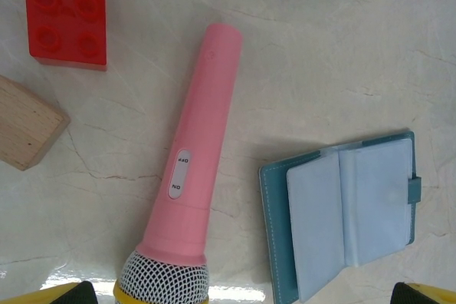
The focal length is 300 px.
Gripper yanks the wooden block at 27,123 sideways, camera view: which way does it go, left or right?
right
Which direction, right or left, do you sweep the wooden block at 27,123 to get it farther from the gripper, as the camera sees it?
left
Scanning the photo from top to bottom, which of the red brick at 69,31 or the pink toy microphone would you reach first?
the red brick
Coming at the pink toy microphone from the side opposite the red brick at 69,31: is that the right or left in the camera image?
right
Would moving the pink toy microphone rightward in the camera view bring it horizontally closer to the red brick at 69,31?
no
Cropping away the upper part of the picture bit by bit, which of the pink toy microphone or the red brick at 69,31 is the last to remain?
the pink toy microphone
